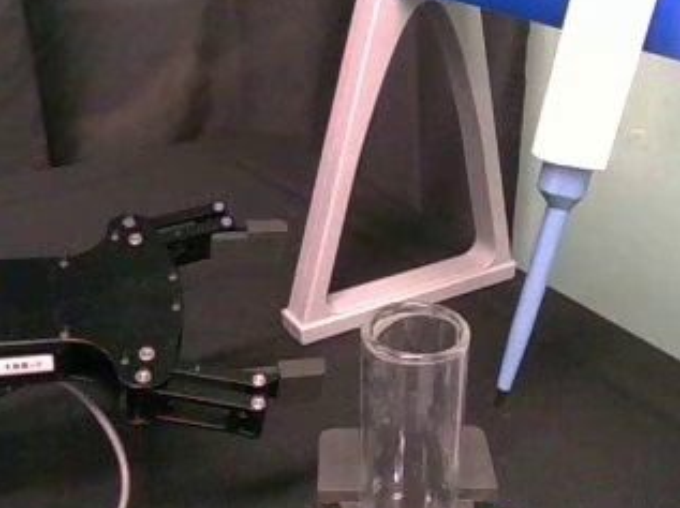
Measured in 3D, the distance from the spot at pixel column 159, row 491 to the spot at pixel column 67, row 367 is 4.1 in.
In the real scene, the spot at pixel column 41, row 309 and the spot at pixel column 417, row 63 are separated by 23.5 in, point to point.
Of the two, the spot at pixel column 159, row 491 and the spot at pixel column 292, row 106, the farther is the spot at pixel column 292, row 106.
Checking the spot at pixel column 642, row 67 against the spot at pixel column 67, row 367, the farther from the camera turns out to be the spot at pixel column 642, row 67.
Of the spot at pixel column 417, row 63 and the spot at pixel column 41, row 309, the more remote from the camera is the spot at pixel column 417, row 63.
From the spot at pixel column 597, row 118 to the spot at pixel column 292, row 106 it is 21.3 in.
